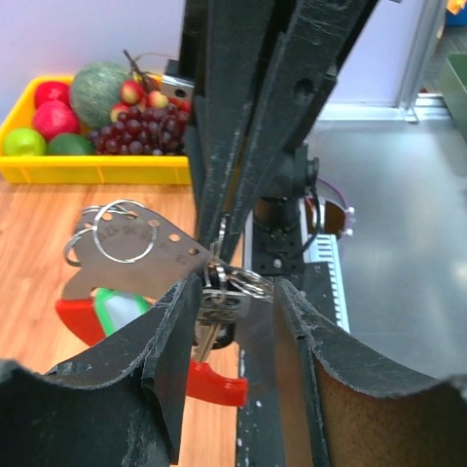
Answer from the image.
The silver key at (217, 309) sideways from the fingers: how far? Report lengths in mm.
6 mm left
